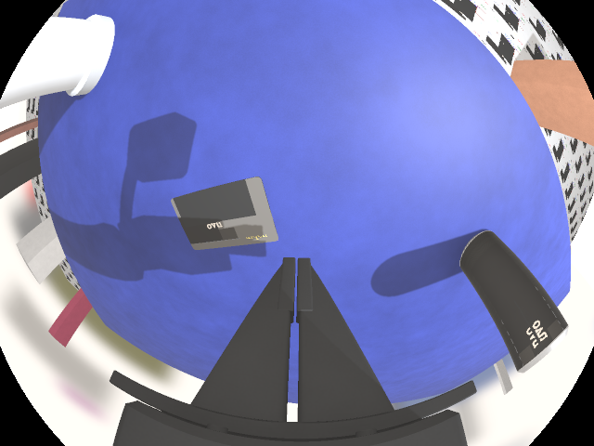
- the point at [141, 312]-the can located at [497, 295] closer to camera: The can located at [497, 295].
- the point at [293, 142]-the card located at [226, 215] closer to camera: The point at [293, 142].
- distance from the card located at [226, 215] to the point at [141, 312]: 32.5 cm.
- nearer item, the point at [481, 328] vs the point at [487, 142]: The point at [487, 142].
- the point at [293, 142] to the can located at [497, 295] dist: 19.5 cm.
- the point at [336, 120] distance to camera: 11.1 cm.
